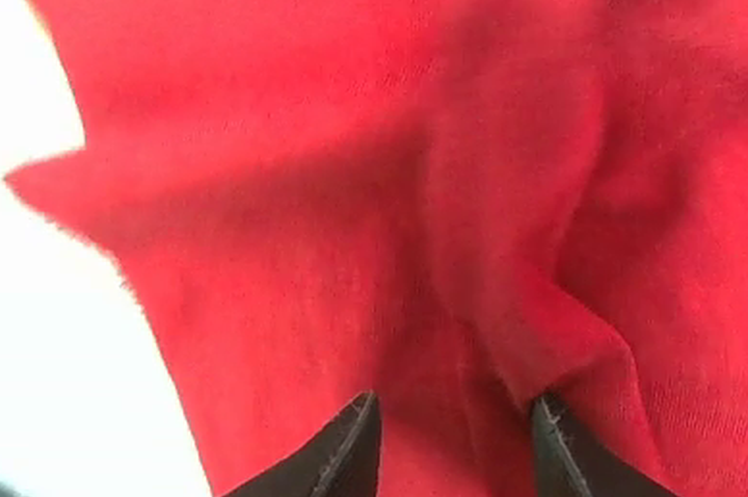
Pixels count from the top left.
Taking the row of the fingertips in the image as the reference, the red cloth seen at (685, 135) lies above it.
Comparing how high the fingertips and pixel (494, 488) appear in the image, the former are higher.
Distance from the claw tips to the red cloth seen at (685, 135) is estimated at 7 cm.
